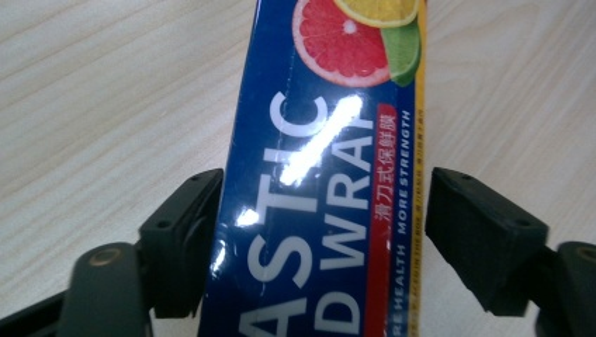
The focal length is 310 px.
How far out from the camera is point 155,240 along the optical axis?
0.062m

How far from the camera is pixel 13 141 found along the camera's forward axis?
11.1cm

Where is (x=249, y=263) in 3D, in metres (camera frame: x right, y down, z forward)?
(-0.010, 0.020, 0.066)

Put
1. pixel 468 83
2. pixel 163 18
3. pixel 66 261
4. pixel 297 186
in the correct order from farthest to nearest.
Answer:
pixel 468 83, pixel 163 18, pixel 66 261, pixel 297 186

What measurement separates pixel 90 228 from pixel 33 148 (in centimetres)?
3.7

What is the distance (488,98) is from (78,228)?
7.37 inches

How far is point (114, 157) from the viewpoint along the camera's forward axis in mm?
116

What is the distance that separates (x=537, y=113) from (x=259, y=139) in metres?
0.156

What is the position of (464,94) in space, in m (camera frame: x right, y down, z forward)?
(0.081, -0.036, 0.148)

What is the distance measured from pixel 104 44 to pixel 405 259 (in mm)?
137

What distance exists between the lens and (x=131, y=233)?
0.365 ft

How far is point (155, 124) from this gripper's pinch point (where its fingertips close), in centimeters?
7.1

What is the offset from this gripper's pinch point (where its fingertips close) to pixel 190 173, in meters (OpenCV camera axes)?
(-0.052, -0.006, 0.006)

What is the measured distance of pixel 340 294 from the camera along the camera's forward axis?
6.5 centimetres

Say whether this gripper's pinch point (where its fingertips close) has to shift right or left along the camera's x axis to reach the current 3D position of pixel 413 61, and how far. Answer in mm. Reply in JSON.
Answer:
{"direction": "right", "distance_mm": 22}

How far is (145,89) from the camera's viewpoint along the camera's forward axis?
12.3 cm

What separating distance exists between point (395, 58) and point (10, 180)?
136 millimetres

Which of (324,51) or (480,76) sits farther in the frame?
(480,76)

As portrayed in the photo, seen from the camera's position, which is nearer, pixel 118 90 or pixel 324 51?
pixel 324 51

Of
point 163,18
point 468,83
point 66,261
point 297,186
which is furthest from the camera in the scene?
point 468,83

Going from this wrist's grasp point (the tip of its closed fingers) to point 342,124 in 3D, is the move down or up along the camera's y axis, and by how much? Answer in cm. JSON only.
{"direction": "up", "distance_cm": 1.8}

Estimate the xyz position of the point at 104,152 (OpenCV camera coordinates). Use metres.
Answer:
(-0.074, -0.006, 0.115)

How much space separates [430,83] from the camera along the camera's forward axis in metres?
0.146

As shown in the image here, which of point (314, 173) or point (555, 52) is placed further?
point (555, 52)

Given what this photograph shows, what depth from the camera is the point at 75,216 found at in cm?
10.9

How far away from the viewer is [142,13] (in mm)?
129

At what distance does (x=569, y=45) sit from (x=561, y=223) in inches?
3.94
